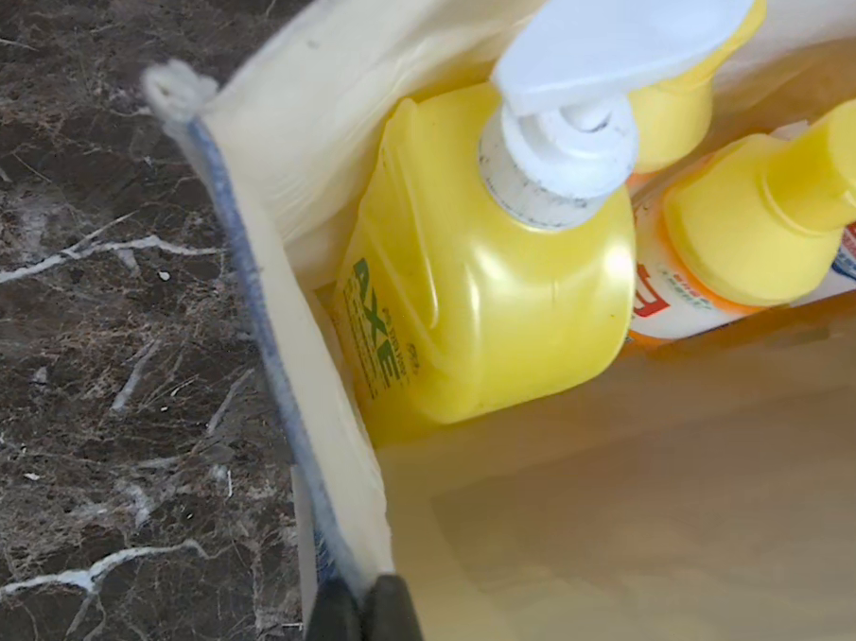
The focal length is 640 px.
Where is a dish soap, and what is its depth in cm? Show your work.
Position in the image: (482, 281)
Endpoints: (387, 125), (631, 220)
Apparent span = √((631 − 387)² + (220 − 125)²) = 262 px
True span ≈ 6.9 cm
Depth = focal length × true span / apparent span = 640 × 6.9 / 262 = 16.9 cm
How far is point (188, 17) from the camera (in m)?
0.434
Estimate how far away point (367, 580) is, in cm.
9.0
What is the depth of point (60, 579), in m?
0.324
